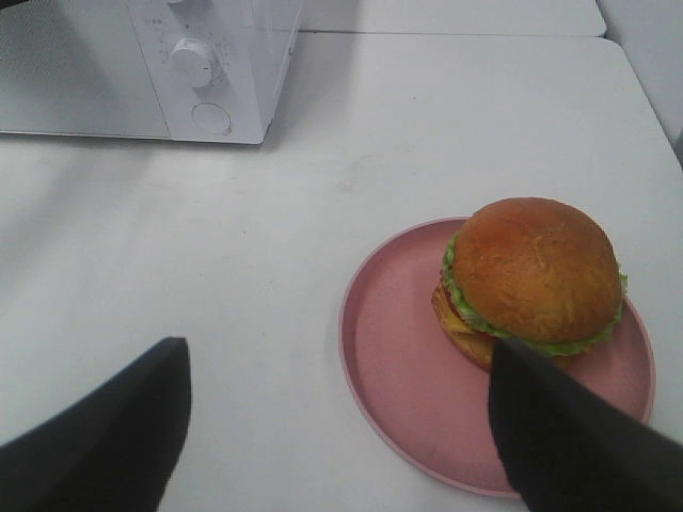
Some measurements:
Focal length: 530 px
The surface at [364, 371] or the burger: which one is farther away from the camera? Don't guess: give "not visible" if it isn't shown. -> surface at [364, 371]
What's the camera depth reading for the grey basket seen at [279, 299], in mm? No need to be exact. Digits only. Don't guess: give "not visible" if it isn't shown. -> not visible
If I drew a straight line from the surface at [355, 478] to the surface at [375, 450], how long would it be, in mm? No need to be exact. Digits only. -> 21
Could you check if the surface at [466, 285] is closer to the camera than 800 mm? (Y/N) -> Y
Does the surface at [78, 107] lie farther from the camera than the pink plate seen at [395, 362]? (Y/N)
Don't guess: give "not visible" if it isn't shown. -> Y
